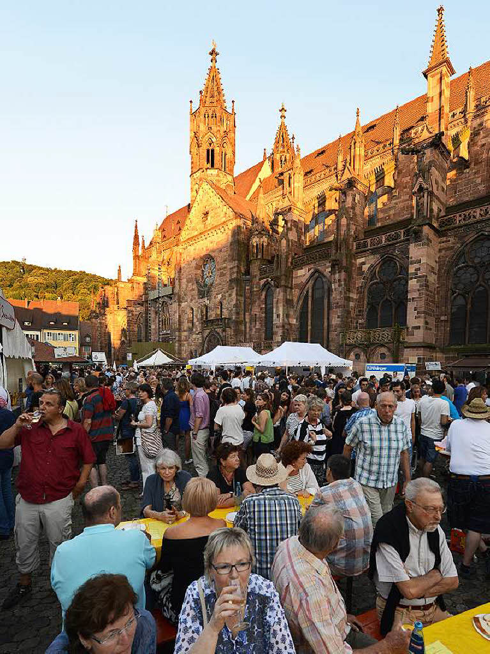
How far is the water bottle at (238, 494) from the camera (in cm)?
420.3
